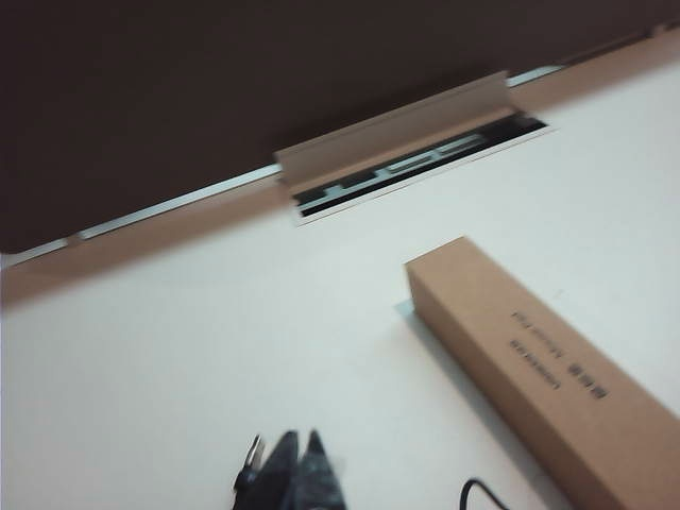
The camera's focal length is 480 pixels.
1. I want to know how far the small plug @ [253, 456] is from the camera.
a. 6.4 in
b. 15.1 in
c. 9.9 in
b
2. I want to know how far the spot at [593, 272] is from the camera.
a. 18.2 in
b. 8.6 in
a
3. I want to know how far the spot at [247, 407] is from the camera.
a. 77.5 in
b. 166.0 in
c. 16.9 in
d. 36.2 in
c
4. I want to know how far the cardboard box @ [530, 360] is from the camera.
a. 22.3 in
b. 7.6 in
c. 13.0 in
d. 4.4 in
c
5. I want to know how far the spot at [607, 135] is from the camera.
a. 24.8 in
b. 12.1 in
a
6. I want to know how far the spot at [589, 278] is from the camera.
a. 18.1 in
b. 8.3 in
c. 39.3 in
a
